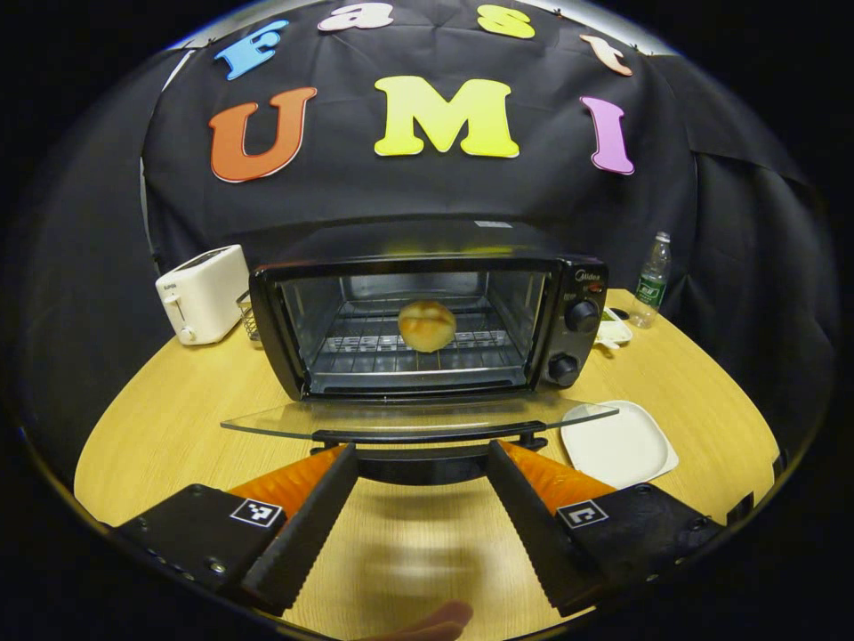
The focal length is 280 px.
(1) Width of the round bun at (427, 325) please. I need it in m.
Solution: Best guess: 0.060 m.
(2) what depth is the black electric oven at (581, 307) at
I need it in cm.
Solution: Approximately 22.5 cm.
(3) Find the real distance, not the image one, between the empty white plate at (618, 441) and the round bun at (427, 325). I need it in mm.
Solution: Straight line: 261 mm.
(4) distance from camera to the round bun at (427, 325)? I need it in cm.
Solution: Around 29.5 cm.
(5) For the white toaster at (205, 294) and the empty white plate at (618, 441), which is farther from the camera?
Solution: That would be the white toaster.
